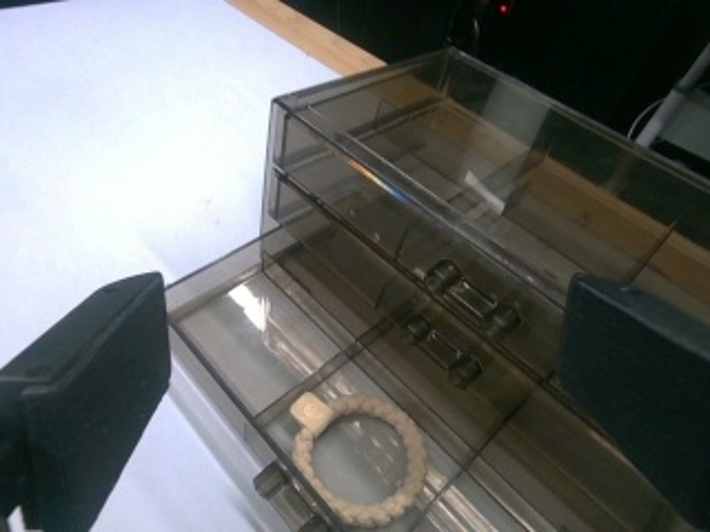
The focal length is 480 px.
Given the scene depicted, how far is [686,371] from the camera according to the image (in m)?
0.072

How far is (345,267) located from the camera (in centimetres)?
22.5

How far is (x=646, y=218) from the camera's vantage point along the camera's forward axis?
248 mm

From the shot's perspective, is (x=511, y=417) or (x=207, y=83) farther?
(x=207, y=83)

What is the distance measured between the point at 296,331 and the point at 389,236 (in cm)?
8.1

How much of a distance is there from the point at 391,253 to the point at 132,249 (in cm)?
15.7

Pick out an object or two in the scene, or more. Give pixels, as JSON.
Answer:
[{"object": "cream braided bracelet", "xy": [358, 455]}]

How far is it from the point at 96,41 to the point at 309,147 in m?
0.349

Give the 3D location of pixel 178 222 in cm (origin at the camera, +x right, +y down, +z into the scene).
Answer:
(-10.9, -2.7, 28.8)

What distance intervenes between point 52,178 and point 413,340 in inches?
9.87

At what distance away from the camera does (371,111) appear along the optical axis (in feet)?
0.816

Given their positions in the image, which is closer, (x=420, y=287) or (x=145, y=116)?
(x=420, y=287)

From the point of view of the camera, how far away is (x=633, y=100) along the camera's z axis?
1.497 metres

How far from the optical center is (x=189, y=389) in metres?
0.216

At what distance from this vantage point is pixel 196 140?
35.0 cm

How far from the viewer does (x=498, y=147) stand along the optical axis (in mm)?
282

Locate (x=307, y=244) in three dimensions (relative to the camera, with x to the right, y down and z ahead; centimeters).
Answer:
(-2.4, -1.0, 24.0)

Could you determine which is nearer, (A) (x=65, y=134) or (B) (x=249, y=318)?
(B) (x=249, y=318)
